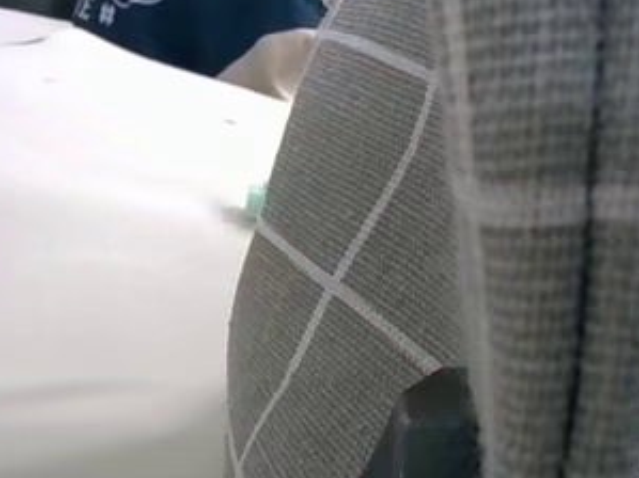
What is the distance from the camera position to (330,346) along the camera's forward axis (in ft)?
0.394

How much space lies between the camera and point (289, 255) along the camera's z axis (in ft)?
0.462

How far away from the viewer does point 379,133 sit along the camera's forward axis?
12.6 centimetres

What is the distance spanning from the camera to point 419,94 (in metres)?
0.119

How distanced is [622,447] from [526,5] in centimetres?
3.1

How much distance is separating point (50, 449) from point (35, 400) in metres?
0.021

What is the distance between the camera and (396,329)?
108 millimetres

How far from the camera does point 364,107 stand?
0.132m

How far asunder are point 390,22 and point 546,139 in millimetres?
80

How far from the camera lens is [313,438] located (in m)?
0.117

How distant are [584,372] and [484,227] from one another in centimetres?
1.2

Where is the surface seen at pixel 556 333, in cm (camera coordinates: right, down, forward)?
(1.6, 0.6, 5.6)

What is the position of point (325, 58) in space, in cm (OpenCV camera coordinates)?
(0.1, -3.1, 15.1)

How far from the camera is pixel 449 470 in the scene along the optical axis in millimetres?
66

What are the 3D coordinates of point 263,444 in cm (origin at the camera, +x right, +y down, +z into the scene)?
(-0.9, 3.3, 13.2)

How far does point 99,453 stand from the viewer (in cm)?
19.7
